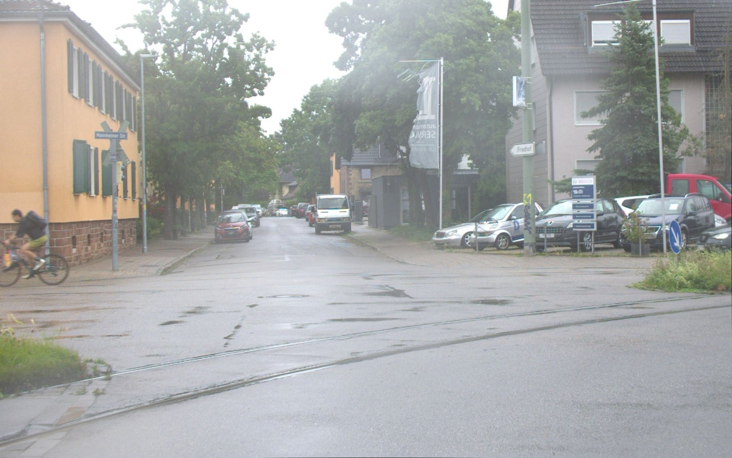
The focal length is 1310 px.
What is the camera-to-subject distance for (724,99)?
53.0 metres

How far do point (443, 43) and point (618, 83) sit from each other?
700 centimetres

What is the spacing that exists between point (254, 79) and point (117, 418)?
162ft

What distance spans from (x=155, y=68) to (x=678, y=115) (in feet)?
76.7

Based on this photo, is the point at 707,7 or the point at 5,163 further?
the point at 707,7

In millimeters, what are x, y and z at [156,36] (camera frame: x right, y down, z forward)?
(-9285, -8394, 58703)

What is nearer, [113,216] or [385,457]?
[385,457]

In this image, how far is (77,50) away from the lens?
35058 mm

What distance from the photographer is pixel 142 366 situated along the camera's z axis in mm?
12489

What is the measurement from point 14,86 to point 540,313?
20.5 m

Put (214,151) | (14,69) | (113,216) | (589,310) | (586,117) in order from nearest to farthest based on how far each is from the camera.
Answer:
(589,310)
(14,69)
(113,216)
(586,117)
(214,151)

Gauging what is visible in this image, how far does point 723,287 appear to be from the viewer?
21462 millimetres

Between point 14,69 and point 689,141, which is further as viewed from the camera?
point 689,141

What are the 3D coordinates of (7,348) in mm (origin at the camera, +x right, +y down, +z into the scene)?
(-3245, 1121, 11916)

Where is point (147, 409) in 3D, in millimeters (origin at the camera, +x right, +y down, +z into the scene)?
(-1672, 1423, 10123)

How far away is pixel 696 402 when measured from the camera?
10.3 meters

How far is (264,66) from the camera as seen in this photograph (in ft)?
196

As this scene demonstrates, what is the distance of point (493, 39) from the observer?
5216cm

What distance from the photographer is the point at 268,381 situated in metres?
11.3

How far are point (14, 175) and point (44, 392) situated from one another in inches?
961

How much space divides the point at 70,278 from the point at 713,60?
34323 mm

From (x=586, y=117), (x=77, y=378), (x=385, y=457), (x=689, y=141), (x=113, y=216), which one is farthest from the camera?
(x=586, y=117)

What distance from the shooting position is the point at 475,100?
50093mm
